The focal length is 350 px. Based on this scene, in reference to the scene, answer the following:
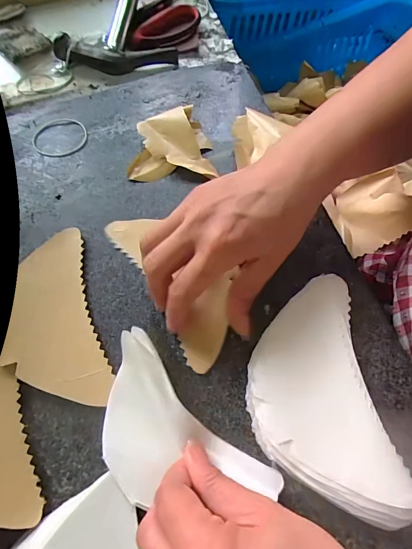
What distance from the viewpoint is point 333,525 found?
0.734ft

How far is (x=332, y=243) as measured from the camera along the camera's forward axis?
0.301 m

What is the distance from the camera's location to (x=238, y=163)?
1.107 ft

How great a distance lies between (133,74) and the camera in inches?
16.71

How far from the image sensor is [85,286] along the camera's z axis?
29.0cm

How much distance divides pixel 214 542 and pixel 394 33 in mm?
825

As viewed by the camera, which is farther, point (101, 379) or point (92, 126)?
point (92, 126)

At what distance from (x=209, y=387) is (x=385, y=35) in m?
0.732

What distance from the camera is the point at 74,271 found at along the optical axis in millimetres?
291

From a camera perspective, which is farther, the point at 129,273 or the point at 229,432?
the point at 129,273

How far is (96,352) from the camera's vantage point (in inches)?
10.43

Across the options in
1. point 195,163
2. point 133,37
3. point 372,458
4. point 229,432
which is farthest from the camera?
point 133,37

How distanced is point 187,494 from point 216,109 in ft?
1.137

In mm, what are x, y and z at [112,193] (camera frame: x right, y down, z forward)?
(-89, -77, 332)

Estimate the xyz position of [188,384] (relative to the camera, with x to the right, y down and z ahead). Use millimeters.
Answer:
(-13, 82, 259)

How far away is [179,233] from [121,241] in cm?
9.2

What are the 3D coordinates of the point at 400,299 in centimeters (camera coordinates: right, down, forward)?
(15.5, 2.0, 27.8)

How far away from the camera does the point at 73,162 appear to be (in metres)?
0.347

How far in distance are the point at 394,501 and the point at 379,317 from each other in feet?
0.407

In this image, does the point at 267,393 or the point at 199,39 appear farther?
the point at 199,39

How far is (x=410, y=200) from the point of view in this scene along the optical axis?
1.101ft

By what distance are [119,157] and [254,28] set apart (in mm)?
439

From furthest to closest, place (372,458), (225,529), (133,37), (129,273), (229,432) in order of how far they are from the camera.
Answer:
(133,37)
(129,273)
(229,432)
(372,458)
(225,529)
